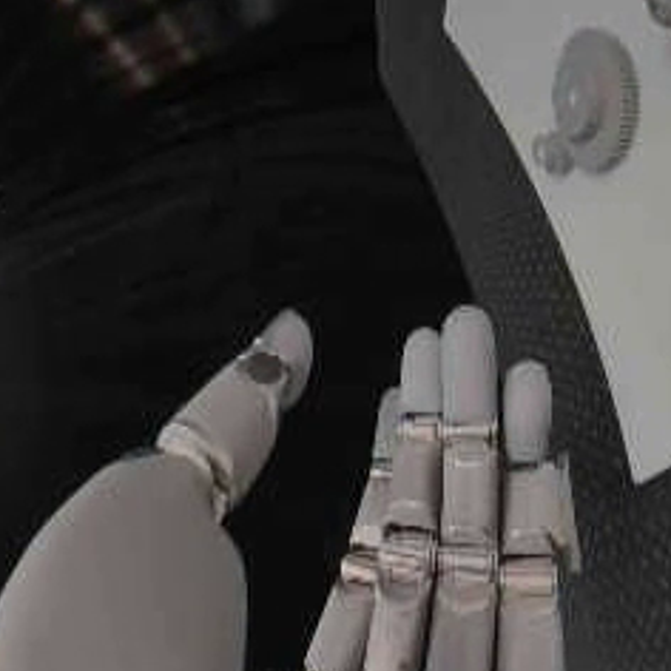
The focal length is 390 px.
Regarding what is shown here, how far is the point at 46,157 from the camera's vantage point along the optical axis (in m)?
1.360

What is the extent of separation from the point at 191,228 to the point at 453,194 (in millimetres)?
925

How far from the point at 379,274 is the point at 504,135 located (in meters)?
0.735

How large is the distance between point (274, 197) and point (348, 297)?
1.255 feet

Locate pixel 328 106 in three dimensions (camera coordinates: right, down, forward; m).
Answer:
(-0.011, -0.676, 1.381)

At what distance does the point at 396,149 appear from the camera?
1.239 m

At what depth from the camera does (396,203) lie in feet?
3.686

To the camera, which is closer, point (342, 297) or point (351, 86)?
point (342, 297)

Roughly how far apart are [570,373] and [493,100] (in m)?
0.167

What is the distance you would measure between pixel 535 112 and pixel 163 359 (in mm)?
894

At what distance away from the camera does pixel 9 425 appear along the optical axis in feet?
2.759

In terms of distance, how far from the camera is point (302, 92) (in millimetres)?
1378

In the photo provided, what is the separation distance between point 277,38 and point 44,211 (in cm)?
102.2

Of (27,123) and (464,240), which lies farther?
(27,123)

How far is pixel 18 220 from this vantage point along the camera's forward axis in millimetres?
1297

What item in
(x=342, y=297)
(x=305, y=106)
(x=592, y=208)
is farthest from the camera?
(x=305, y=106)

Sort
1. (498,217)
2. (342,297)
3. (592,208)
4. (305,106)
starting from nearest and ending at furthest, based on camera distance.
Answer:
(592,208)
(498,217)
(342,297)
(305,106)

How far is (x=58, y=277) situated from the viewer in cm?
109.5

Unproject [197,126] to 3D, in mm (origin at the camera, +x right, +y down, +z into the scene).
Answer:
(-476, -638, 1338)

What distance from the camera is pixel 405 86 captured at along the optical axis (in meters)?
0.483

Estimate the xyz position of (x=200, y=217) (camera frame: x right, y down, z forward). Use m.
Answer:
(-0.399, -0.303, 1.145)

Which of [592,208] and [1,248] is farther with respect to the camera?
[1,248]

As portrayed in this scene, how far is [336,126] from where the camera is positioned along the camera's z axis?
51.95 inches
